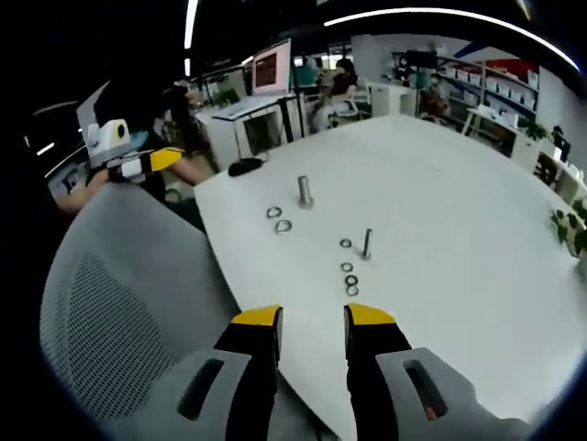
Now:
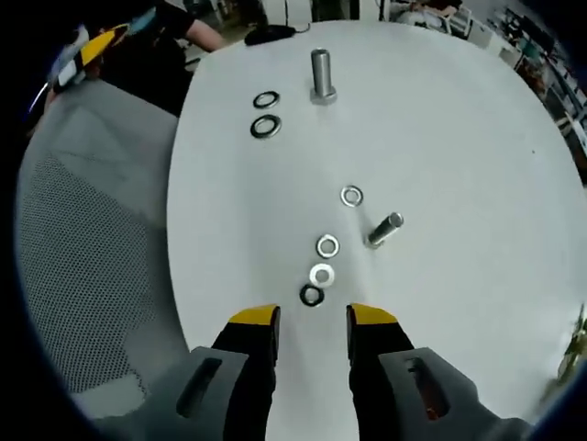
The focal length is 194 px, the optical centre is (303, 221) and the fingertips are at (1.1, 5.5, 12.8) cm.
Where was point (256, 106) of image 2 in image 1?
[269, 217]
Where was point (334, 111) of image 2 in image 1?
[317, 208]
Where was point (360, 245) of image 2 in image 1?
[361, 260]
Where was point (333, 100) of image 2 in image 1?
[313, 203]
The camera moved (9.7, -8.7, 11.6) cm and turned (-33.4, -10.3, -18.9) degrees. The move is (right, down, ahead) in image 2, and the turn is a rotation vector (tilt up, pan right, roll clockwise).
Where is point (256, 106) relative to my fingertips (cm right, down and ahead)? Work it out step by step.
In image 1: (269, 217)
Lens distortion: too large to triangulate
Depth by eye ≈ 20.6 cm
Right of the camera ≈ -5.9 cm
Down from the camera ≈ -14.3 cm
From the fingertips = (right, down, depth) - fingertips = (-5.9, -14.3, 20.6) - (1.1, 5.5, 12.8) = (-7.0, -19.8, 7.8) cm
Between the fingers? no
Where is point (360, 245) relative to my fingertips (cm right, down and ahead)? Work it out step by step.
In image 1: (361, 260)
Lens distortion: small
With the camera's turn undone = (361, 260) rotated by (33.4, 10.3, 18.9) degrees = (406, 169)
Disparity in y = 169 - 245 = -76 px
Pixels from centre = 169 - 221 = -52 px
Depth = (focal length · move down - pixels from centre · move ahead) / disparity = (194 · (-8.7) - (-52) · 11.6) / (-76) = (-1687.8 - (-603.2)) / (-76) = -1084.6 / (-76) = 14.3 cm
Right of the camera ≈ 4.4 cm
Down from the camera ≈ 1.9 cm
From the fingertips = (right, down, depth) - fingertips = (4.4, 1.9, 14.3) - (1.1, 5.5, 12.8) = (3.3, -3.6, 1.5) cm
Between the fingers? no
